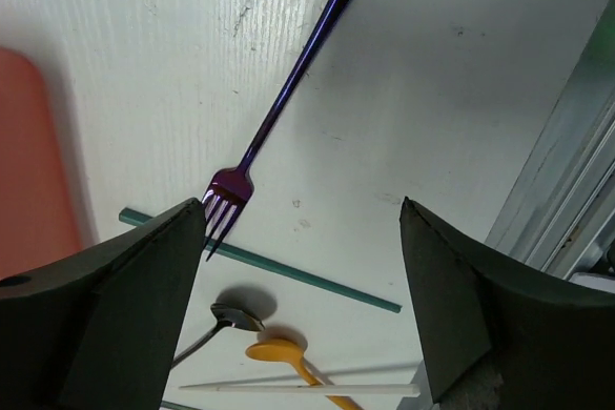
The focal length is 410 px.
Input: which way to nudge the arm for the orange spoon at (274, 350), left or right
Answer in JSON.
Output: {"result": "left"}
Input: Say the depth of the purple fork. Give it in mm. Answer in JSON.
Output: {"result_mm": 238}
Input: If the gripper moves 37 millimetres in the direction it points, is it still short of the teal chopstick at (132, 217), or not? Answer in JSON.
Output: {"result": true}
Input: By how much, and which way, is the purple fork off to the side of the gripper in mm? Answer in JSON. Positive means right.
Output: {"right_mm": -49}
